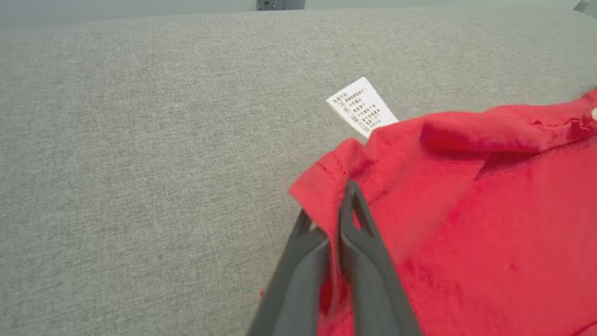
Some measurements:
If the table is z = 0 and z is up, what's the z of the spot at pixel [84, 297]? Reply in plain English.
It's 0.0 inches up.
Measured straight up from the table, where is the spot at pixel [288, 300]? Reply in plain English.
Its height is 3.5 inches.
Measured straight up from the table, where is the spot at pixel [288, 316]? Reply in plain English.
It's 3.6 inches up.
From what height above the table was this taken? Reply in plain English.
It's 6.2 inches up.
